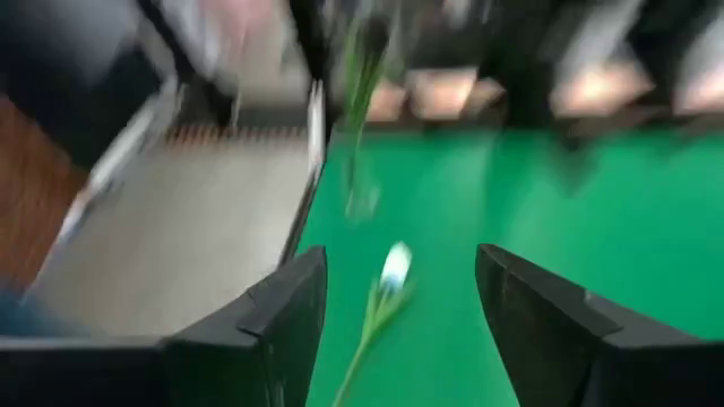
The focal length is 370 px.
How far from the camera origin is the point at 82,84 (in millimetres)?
2267

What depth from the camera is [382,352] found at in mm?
488

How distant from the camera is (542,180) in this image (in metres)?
0.65

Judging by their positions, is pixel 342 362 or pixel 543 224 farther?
pixel 543 224

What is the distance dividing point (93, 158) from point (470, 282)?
2.67 metres

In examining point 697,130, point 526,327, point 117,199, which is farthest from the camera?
point 117,199

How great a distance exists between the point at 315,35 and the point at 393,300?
454mm

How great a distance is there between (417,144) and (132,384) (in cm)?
75.8

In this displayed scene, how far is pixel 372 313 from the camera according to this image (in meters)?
0.53

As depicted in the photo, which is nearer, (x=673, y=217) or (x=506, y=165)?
(x=673, y=217)

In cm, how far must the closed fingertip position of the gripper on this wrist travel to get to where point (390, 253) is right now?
48.8

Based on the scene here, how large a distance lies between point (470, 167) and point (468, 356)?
356mm

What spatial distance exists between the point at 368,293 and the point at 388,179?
0.803 feet

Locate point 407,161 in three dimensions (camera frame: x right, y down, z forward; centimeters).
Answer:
(9.3, -8.3, 73.6)

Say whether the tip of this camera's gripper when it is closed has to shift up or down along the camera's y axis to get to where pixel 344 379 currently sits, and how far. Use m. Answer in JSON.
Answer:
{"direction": "down", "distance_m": 0.211}

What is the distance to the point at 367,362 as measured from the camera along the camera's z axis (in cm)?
48.2

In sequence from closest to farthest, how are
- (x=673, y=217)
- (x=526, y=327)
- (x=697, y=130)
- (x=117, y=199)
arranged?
1. (x=526, y=327)
2. (x=673, y=217)
3. (x=697, y=130)
4. (x=117, y=199)

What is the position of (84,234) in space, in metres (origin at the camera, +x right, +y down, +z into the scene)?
(-1.654, 0.191, 2.159)

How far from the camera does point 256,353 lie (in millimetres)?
58

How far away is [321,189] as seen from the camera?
2.369ft

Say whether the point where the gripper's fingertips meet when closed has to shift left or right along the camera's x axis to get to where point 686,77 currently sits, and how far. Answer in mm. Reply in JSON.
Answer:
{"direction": "right", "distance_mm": 179}

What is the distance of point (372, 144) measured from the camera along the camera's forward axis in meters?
0.79

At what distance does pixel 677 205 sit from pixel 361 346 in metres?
0.54

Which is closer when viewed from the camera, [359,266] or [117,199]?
[359,266]

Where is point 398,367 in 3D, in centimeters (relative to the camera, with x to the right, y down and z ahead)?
(4.8, 21.4, 47.2)

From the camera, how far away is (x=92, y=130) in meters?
2.35

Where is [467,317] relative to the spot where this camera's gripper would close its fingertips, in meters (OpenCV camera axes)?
(0.136, 0.140, 0.394)
